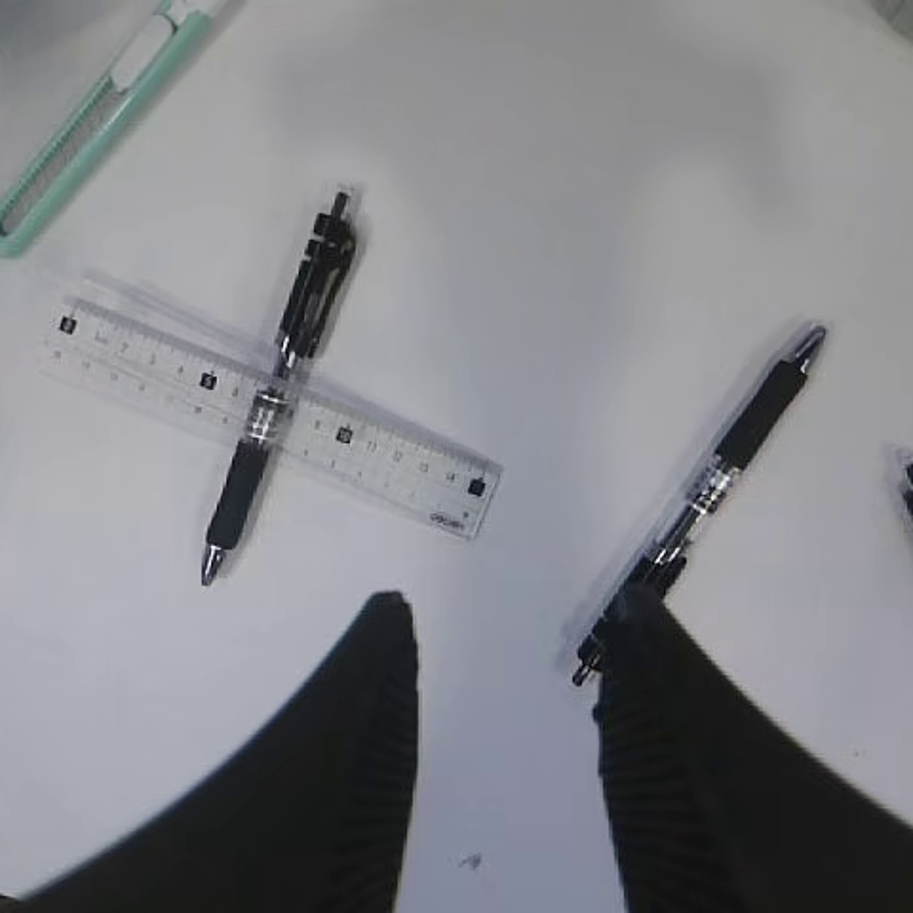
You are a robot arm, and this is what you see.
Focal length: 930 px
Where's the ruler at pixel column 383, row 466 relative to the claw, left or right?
left
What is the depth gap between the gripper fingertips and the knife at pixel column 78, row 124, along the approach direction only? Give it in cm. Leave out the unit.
25.4
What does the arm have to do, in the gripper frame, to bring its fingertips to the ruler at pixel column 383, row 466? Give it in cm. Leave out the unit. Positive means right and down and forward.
[-3.8, 8.0, 19.8]
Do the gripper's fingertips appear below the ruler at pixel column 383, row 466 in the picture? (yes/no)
Yes
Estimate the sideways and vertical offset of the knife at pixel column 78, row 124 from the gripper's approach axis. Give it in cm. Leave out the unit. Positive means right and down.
[-14.6, -3.0]
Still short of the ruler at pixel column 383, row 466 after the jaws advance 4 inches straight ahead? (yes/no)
Yes
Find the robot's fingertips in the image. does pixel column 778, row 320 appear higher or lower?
Higher
